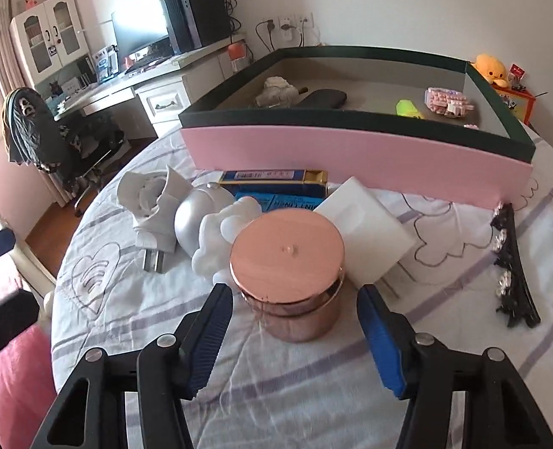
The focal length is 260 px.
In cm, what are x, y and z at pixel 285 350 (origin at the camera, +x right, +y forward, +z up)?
(0.4, 11.9, -6.2)

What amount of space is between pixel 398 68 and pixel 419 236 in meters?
0.276

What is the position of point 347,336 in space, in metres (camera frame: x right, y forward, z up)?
(0.034, 0.117, -0.055)

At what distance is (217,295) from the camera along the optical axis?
4.02 inches

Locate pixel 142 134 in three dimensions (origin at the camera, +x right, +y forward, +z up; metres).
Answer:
(-1.187, 1.994, 0.784)

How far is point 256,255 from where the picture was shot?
0.332 ft

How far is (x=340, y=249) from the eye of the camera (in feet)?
0.316

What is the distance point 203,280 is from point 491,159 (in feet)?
0.654

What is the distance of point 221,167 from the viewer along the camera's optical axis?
230 mm

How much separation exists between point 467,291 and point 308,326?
3.66 inches

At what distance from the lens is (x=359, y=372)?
10.4cm

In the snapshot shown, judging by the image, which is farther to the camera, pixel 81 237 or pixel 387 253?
pixel 81 237

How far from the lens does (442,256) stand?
13.3cm

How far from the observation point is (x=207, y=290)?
0.150m

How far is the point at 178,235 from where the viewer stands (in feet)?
0.488

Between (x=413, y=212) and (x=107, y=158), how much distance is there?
1.955m

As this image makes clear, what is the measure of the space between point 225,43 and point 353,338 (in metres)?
1.321

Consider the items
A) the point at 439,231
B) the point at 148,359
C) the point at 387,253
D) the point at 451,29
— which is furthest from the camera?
the point at 451,29

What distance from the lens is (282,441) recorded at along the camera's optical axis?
0.285 ft

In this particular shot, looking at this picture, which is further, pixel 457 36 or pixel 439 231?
pixel 457 36

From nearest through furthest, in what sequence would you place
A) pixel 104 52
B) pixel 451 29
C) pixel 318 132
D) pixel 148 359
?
pixel 148 359 → pixel 318 132 → pixel 451 29 → pixel 104 52

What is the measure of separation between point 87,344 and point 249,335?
123 mm

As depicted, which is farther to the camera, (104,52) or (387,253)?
(104,52)
